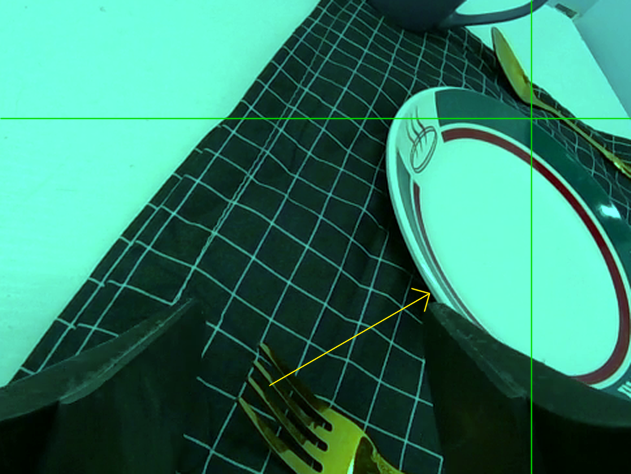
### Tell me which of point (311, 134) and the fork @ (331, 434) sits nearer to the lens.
Looks like the fork @ (331, 434).

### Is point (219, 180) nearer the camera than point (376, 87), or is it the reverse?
Point (219, 180) is in front.

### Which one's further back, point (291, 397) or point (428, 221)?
The more distant is point (428, 221).

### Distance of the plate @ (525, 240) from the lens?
Close to 28.2 cm.

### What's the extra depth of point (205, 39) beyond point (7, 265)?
My estimate is 9.5 cm.

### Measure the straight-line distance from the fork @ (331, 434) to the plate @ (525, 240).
Roughly 17.3 cm.

